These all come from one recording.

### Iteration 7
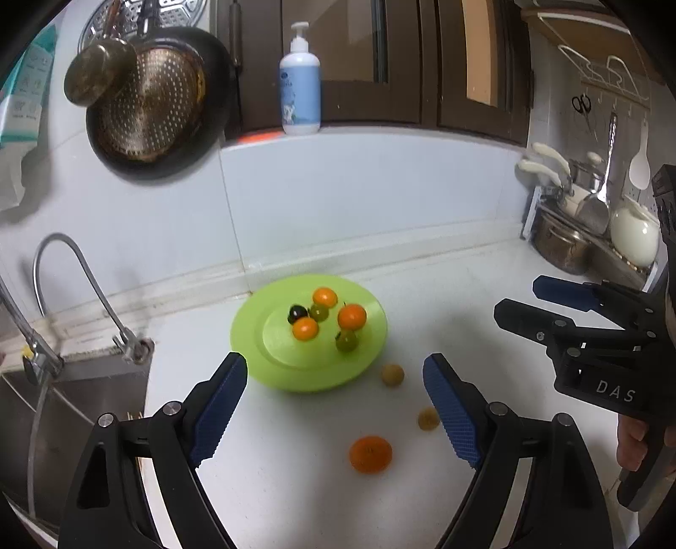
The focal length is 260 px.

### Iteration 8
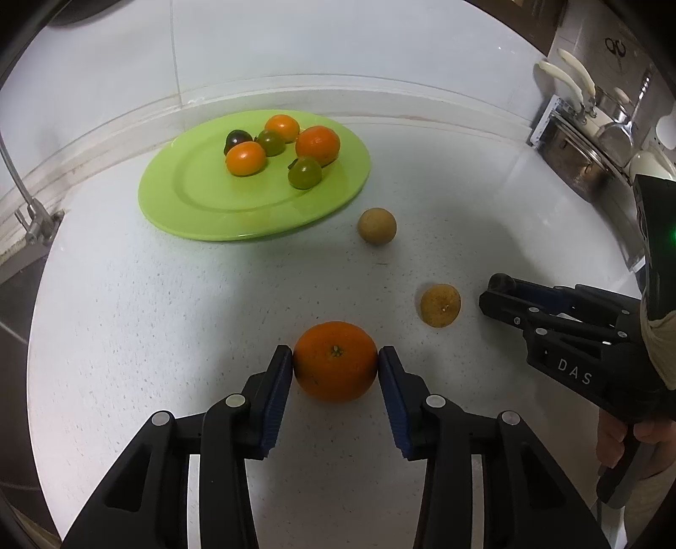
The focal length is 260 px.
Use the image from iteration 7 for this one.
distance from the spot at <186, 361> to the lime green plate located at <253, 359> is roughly eleven centimetres
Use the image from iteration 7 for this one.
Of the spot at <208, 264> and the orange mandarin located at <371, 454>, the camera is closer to the orange mandarin located at <371, 454>.
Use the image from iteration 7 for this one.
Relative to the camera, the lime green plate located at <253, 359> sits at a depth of thirty-one centimetres.
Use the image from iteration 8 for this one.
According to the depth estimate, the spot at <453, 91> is thirty-two centimetres from the camera.
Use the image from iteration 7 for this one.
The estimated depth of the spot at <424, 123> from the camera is forty-two centimetres.
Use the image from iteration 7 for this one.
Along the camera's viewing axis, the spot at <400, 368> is twenty-nine centimetres out.
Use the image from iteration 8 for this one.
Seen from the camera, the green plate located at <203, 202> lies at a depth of eighteen centimetres.
